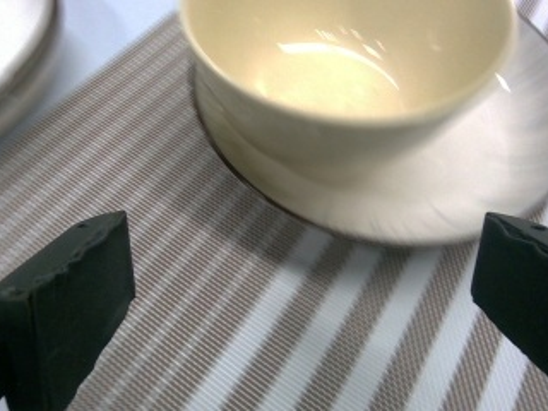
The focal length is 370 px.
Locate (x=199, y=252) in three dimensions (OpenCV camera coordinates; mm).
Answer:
(-33, 21, 164)

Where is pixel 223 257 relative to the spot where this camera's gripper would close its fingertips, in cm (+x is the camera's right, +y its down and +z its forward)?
(-2.9, 1.7, 5.1)

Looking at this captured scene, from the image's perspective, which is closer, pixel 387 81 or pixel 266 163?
pixel 266 163

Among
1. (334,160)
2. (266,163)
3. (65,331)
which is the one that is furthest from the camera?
(266,163)

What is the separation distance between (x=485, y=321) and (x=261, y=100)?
0.13m

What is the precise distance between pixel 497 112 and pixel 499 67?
0.09m

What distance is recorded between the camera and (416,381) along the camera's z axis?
143mm

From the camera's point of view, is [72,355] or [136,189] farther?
[136,189]

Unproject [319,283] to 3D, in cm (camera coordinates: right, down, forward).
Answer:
(1.9, 3.3, 15.9)

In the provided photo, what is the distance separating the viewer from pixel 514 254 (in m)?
0.07

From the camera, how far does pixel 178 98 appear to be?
205mm

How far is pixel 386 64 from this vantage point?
0.19 meters

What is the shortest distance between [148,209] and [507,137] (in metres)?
0.18

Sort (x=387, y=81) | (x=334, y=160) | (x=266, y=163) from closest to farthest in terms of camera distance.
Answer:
(x=334, y=160) < (x=266, y=163) < (x=387, y=81)

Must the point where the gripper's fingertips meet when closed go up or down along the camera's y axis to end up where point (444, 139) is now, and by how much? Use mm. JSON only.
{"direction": "up", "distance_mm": 39}

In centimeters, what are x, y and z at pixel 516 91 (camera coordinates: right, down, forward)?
(12.6, -5.9, 19.5)

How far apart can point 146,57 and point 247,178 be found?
0.13 metres

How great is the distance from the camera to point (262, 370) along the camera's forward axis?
14.3cm

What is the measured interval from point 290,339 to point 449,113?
0.328ft

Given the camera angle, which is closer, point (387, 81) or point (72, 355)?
point (72, 355)

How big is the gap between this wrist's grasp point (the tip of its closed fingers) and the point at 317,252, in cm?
5.7

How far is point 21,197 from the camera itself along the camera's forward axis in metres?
0.17

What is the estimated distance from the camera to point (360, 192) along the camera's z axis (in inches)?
6.78

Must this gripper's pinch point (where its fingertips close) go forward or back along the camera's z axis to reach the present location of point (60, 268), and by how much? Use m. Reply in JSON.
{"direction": "back", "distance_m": 0.050}

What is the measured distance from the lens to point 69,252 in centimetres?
6.7

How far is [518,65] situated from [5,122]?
0.839 feet

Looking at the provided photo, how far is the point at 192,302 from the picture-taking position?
15.4 centimetres
